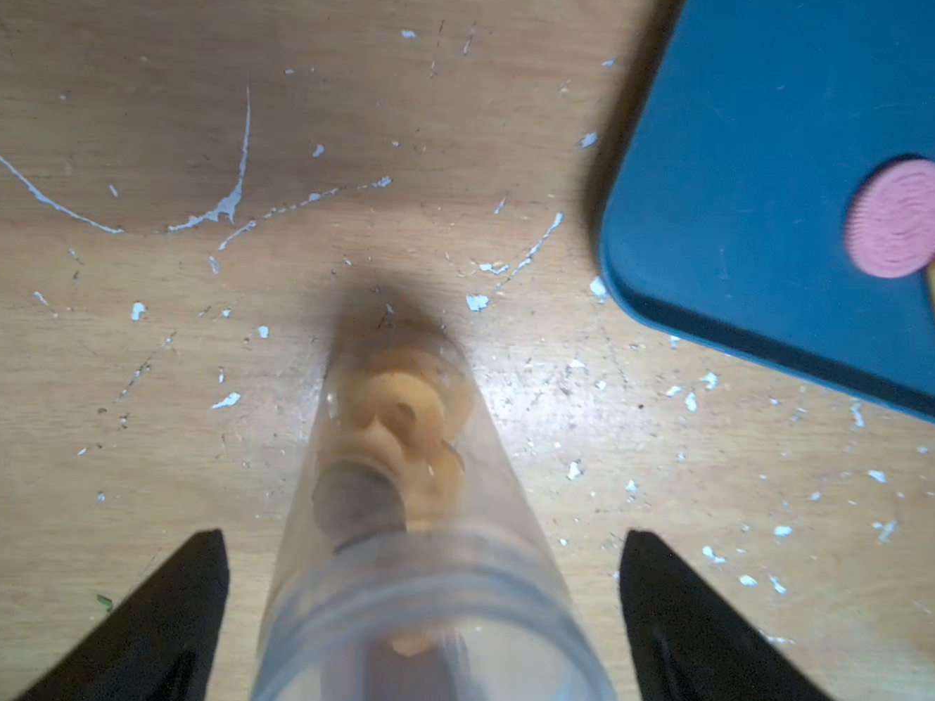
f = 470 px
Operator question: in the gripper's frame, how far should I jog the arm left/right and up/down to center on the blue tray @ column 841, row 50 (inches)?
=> Go 6.0 inches right and 3.3 inches up.
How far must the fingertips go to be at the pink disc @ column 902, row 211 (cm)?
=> It measures 22.3 centimeters.
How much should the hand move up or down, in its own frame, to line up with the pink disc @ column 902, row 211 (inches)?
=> It's 1.2 inches up in the gripper's frame.
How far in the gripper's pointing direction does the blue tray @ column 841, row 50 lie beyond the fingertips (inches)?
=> 4.9 inches more.
